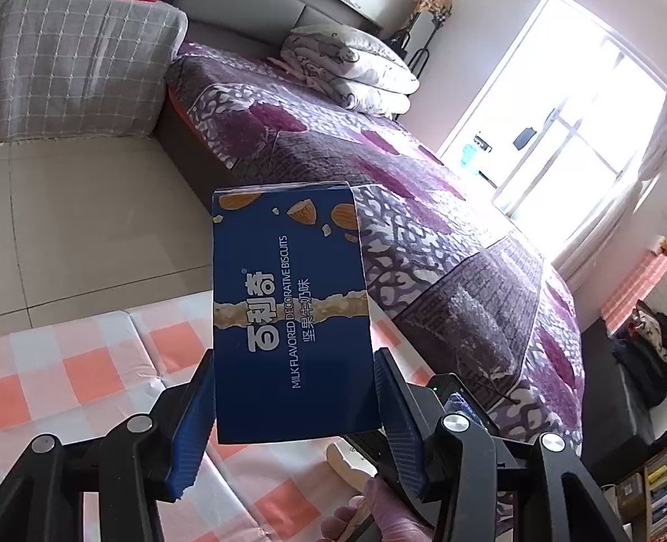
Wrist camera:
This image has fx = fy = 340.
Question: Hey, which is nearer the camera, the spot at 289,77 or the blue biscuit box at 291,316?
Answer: The blue biscuit box at 291,316, it seems.

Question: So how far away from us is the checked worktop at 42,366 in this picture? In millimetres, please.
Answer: Looks like 250 mm.

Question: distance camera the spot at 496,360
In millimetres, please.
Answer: It's 589 mm away.

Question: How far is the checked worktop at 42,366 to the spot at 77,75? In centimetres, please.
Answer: ~102 cm

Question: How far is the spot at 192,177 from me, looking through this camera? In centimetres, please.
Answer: Its depth is about 103 cm.

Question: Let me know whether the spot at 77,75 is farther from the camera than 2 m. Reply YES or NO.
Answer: NO.

